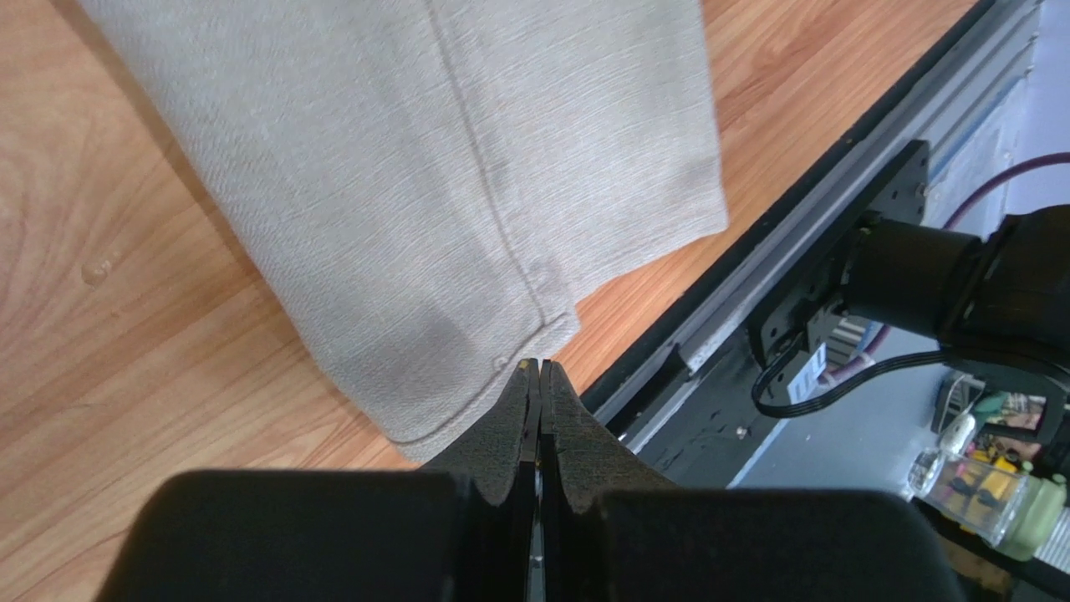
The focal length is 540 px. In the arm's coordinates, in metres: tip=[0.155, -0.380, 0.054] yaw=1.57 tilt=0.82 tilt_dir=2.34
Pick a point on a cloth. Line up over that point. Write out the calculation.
Cloth: pixel (451, 149)
Spot straight below the gripper: (458, 326)
Error right in the picture ~ 0.000 m
Error up in the picture ~ 0.057 m
Picture right, in the arm's axes = (cos(yaw), sin(yaw)) = (cos(1.57), sin(1.57)) = (0.001, 1.000)
Picture up, in the arm's axes = (-sin(yaw), cos(yaw)) = (-1.000, 0.001)
Move = error right * picture right + error up * picture up = 0.000 * (0.001, 1.000) + 0.057 * (-1.000, 0.001) = (-0.057, 0.000) m
Target = tip + move = (0.155, -0.380) + (-0.057, 0.000) = (0.098, -0.380) m
Distance to move = sqrt((-0.057)**2 + 0.000**2) = 0.057 m
Lined up already (within 0.02 m)? 0.057 >= 0.02, so no
